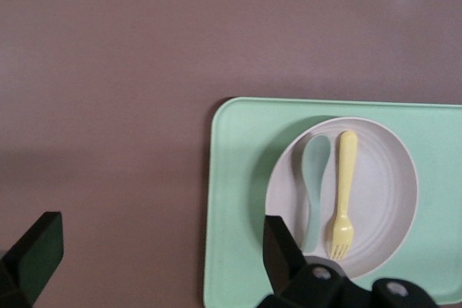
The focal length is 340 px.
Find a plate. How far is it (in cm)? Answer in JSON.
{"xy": [385, 193], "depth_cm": 42.1}
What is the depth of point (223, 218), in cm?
39.0
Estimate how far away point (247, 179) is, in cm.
39.2
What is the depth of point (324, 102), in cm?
39.8
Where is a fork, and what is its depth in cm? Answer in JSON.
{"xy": [343, 231], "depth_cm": 40.3}
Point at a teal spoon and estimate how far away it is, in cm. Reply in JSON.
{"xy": [316, 154], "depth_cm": 39.3}
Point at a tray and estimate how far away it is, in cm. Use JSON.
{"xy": [253, 129], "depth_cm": 38.9}
